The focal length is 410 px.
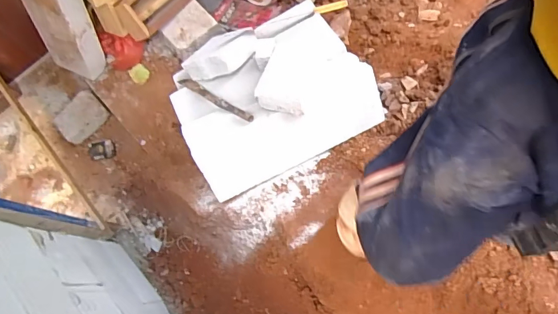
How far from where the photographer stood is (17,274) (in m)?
0.903

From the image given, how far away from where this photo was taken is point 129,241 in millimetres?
1664

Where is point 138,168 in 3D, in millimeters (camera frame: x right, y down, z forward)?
(-589, 49, 1741)

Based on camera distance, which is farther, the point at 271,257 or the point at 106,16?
the point at 106,16

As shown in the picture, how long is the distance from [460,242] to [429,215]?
0.058m

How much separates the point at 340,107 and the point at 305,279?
1.782 feet

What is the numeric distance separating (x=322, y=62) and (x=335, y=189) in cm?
40.3

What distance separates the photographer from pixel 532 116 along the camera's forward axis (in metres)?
0.399

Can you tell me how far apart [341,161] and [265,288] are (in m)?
0.478

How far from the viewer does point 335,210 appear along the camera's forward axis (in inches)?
48.77

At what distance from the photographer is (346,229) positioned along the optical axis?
1061 mm

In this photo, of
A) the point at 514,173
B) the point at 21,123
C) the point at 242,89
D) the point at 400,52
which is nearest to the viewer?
the point at 514,173

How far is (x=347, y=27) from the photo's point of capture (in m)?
1.678

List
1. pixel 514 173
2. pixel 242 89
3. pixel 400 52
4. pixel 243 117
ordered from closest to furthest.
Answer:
1. pixel 514 173
2. pixel 243 117
3. pixel 242 89
4. pixel 400 52

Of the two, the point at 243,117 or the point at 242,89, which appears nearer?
the point at 243,117

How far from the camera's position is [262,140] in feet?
4.127

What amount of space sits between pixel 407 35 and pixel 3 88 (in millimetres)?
1654

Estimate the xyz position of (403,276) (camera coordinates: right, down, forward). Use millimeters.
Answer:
(174, 167, 577)

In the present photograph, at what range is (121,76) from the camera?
170.9cm

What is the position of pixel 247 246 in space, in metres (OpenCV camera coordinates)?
(-0.105, 0.295, 1.370)

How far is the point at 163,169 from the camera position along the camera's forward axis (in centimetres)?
153.7

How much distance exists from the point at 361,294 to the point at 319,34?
84.8 centimetres

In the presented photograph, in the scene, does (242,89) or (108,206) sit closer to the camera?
(242,89)
